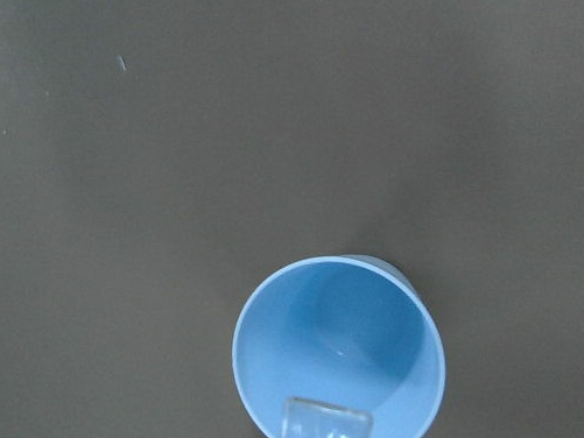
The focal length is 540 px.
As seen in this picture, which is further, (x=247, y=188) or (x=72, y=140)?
(x=72, y=140)

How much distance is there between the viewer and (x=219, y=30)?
0.934ft

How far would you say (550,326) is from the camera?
0.829 feet

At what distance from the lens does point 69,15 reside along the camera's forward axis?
0.307m

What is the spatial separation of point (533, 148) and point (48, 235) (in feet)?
0.882

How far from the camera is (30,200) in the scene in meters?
0.320

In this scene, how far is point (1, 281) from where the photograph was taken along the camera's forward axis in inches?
12.94

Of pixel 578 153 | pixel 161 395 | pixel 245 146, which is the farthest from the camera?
pixel 161 395

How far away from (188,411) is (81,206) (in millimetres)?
132

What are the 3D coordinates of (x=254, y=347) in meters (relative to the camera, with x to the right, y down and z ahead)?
(-0.015, 0.051, 0.216)

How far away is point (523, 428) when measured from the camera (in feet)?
0.846

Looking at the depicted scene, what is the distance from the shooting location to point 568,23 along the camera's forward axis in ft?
0.799

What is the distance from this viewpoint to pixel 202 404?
0.980ft

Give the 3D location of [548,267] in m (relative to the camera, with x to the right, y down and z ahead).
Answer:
(0.117, 0.022, 0.251)

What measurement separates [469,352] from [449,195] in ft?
0.248

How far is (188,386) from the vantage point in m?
0.300

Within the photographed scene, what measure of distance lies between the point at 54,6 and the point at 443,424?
0.313m

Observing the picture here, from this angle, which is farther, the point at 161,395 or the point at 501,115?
the point at 161,395

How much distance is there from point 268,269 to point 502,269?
0.376ft

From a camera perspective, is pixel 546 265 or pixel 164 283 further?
pixel 164 283

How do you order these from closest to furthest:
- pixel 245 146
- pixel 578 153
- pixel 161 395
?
1. pixel 578 153
2. pixel 245 146
3. pixel 161 395

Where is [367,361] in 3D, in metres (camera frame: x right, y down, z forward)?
(0.037, 0.069, 0.265)

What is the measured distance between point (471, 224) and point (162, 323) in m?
0.173
